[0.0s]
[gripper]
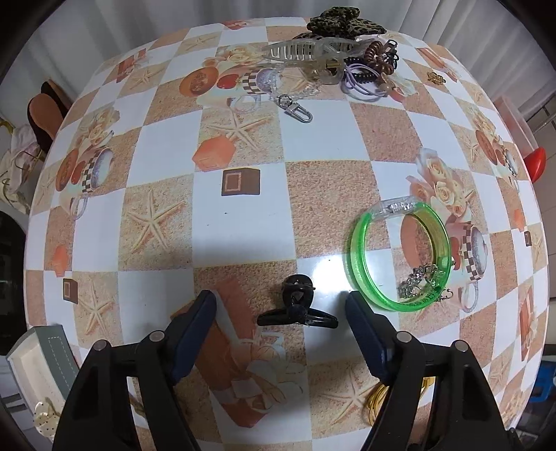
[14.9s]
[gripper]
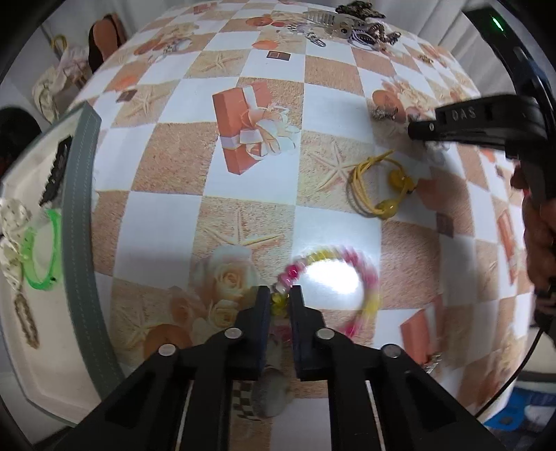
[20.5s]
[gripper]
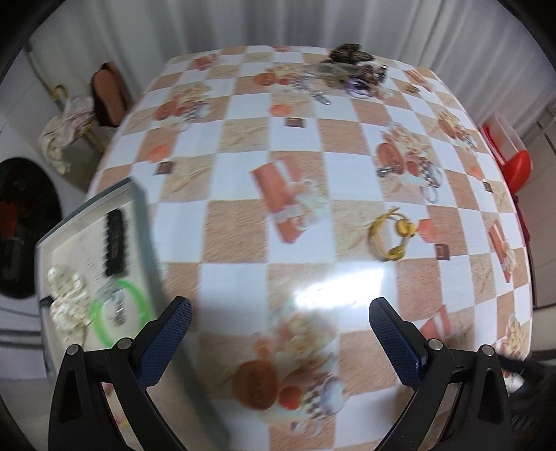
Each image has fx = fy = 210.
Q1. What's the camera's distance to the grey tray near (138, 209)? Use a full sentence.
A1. The z-distance from the camera to the grey tray near (138, 209) is 18.5cm.

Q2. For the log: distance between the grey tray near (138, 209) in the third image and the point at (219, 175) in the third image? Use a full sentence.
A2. The straight-line distance between the grey tray near (138, 209) in the third image and the point at (219, 175) in the third image is 9.7cm.

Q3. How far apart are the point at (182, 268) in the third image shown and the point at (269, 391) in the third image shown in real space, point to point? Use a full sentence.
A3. The 3D distance between the point at (182, 268) in the third image shown and the point at (269, 391) in the third image shown comes to 14.3cm.

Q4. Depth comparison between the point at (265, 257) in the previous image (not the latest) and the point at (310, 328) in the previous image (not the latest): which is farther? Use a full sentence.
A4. Checking the point at (265, 257) in the previous image (not the latest) against the point at (310, 328) in the previous image (not the latest), the farther from the camera turns out to be the point at (265, 257) in the previous image (not the latest).

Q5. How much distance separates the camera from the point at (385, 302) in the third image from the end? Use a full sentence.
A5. The z-distance from the camera to the point at (385, 302) in the third image from the end is 10.9cm.

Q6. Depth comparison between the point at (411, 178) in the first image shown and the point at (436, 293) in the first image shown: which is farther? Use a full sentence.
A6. Checking the point at (411, 178) in the first image shown against the point at (436, 293) in the first image shown, the farther from the camera turns out to be the point at (411, 178) in the first image shown.

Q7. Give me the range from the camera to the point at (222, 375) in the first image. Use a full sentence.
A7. The point at (222, 375) in the first image lies at roughly 11.0cm from the camera.

